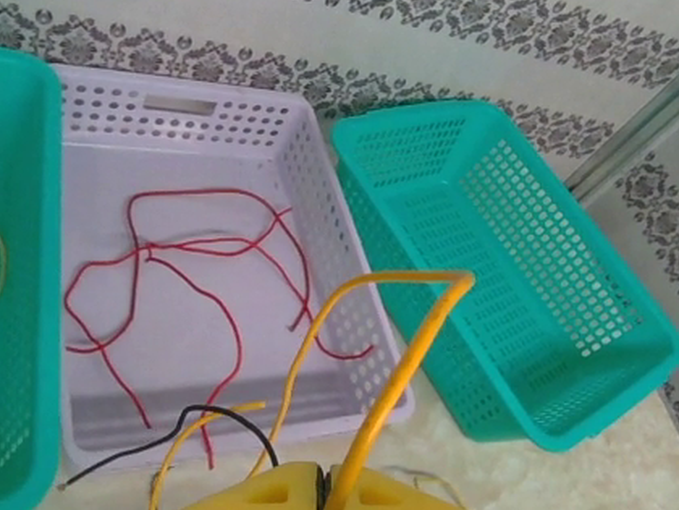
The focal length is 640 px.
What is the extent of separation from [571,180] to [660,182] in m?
0.126

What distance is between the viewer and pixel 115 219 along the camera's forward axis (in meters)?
0.557

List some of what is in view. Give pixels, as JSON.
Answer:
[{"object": "red cable", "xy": [209, 246]}, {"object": "loose yellow cable", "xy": [2, 261]}]

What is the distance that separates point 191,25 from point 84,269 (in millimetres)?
238

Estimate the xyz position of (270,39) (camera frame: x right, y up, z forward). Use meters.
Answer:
(-0.066, 0.205, 0.607)

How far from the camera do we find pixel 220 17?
57.2 cm

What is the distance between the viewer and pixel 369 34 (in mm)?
632

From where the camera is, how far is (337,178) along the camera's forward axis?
0.589 m

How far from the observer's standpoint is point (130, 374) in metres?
0.485

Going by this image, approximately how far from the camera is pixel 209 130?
2.037 feet

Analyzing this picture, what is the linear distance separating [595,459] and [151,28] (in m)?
0.598

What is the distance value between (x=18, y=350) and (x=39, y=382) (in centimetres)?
5.9

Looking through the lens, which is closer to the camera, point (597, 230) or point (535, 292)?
point (597, 230)

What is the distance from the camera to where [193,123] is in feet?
1.997

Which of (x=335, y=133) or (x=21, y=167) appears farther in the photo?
(x=335, y=133)

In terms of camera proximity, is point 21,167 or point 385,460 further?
point 385,460

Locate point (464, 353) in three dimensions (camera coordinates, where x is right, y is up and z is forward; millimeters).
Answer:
(104, -82, 533)

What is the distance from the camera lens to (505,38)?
2.235 ft
